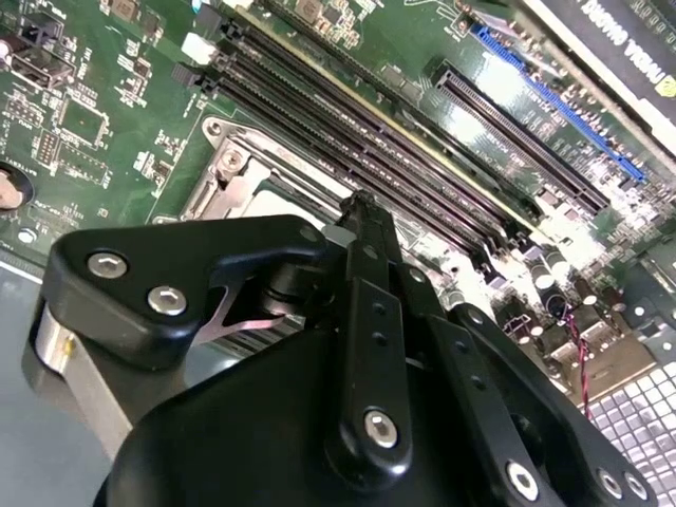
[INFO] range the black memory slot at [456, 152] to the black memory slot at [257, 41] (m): 0.08
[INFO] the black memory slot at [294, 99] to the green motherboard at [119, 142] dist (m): 0.08
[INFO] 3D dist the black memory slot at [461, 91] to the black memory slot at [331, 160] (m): 0.06
